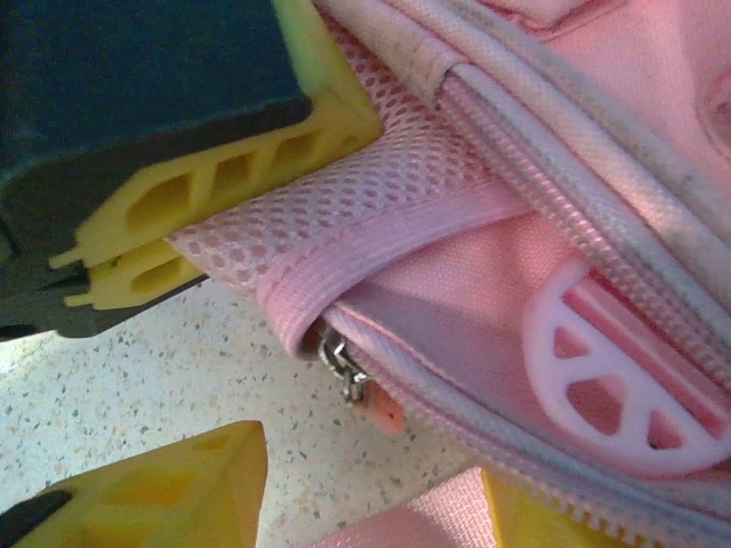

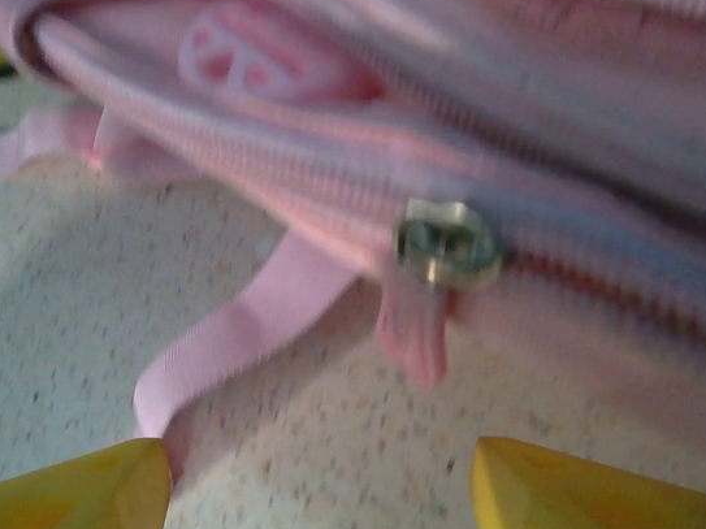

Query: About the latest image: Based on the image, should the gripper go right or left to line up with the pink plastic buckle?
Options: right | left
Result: left
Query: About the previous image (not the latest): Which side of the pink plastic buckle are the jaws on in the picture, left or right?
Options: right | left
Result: left
